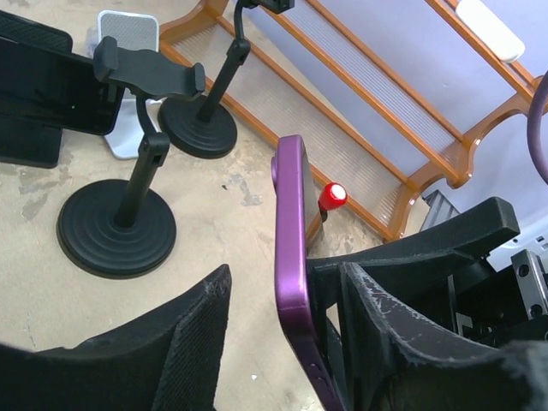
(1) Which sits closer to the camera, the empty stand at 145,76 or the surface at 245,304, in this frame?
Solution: The empty stand at 145,76 is closer.
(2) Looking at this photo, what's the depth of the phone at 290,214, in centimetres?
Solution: Depth: 10.0 cm.
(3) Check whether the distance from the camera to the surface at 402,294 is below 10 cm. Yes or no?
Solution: no
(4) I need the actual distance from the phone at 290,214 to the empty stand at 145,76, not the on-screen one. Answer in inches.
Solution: They're about 9.3 in apart.
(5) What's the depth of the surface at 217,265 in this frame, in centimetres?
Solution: 43.7 cm.
